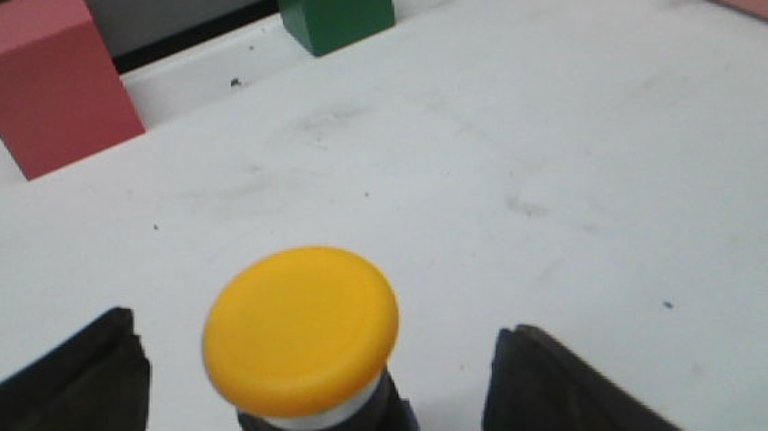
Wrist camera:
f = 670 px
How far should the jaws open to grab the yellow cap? 3.6 cm.
